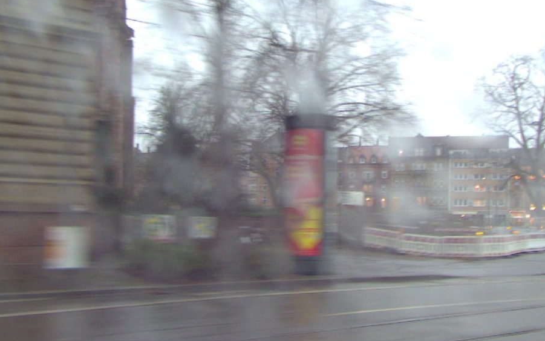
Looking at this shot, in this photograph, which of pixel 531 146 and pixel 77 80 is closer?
pixel 77 80

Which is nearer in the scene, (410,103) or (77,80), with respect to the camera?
(77,80)

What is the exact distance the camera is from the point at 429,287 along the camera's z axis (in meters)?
30.7

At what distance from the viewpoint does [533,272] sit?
64.6 feet

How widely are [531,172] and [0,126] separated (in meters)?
58.2

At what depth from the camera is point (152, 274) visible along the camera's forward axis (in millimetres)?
14117

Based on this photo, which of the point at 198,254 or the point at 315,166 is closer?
the point at 198,254

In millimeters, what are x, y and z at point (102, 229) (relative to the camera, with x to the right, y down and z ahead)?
(-6405, 2124, 22062)

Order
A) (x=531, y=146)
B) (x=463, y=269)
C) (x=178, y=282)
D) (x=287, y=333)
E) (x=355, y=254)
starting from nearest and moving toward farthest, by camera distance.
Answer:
(x=178, y=282)
(x=287, y=333)
(x=463, y=269)
(x=355, y=254)
(x=531, y=146)

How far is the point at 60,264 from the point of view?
487 inches

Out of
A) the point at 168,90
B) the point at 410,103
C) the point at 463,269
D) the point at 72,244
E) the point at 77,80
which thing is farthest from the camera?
the point at 410,103

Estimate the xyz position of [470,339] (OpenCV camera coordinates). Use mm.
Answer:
(2564, 2110, 7737)

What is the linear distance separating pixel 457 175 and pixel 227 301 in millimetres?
19607

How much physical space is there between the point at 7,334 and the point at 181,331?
20.9ft

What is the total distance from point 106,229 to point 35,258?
4858mm

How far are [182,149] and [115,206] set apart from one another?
3.73 m

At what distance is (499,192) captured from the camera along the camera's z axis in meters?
29.8

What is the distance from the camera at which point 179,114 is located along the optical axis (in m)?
25.4

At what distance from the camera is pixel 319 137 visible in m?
16.9

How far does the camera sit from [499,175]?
97.0 feet

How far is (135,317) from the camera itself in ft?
49.6

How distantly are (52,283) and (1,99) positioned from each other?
703 centimetres

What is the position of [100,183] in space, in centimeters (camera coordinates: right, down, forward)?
(-666, 51, 2278)
